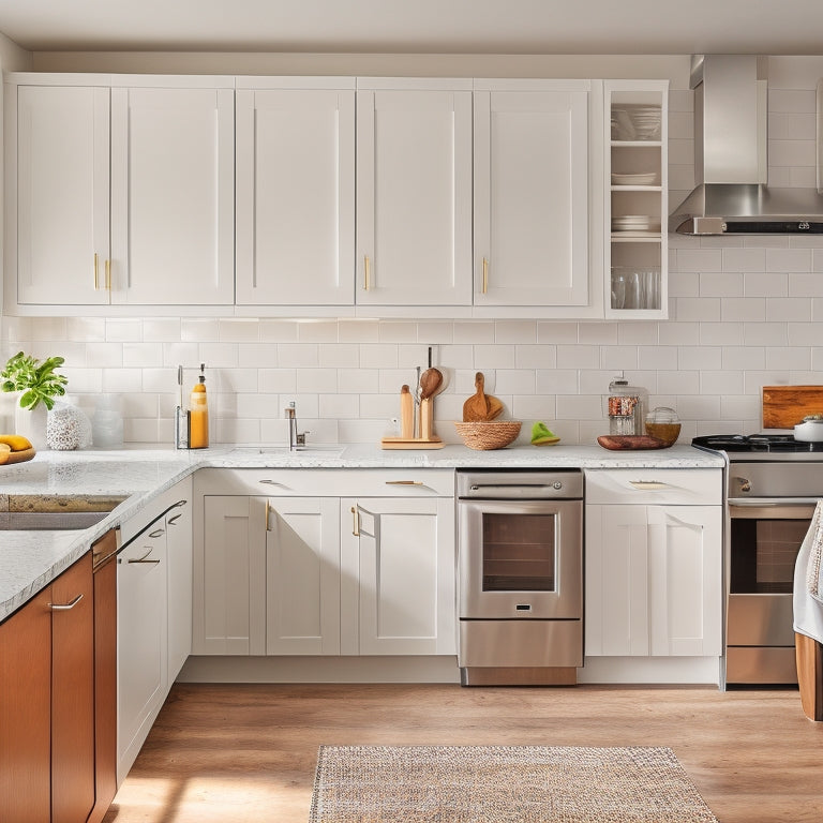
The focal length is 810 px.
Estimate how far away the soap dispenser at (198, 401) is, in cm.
360.5
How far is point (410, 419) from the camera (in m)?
3.70
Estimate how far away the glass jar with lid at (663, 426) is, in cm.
364.6
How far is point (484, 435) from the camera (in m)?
3.49
